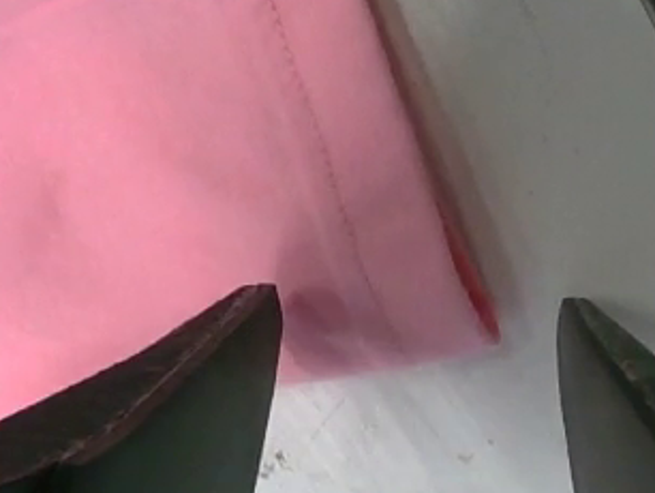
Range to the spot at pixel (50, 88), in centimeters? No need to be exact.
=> 18 cm
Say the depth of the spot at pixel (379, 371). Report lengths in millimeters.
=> 169 mm
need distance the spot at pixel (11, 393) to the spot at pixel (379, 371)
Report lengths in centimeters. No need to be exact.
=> 10 cm
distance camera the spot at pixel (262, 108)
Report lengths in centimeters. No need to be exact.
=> 16 cm
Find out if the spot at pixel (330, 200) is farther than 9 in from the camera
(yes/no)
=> No
